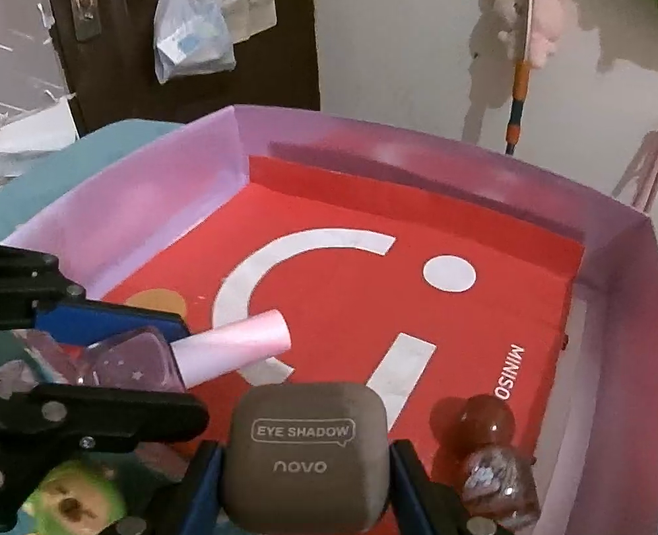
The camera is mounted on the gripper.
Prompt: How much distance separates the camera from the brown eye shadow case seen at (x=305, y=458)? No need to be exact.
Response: About 99 mm from the camera.

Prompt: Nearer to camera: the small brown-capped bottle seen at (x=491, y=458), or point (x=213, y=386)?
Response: It's the small brown-capped bottle seen at (x=491, y=458).

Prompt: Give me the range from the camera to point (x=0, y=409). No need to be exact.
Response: 72 mm from the camera.

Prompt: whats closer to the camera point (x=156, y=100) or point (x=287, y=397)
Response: Point (x=287, y=397) is the nearer one.

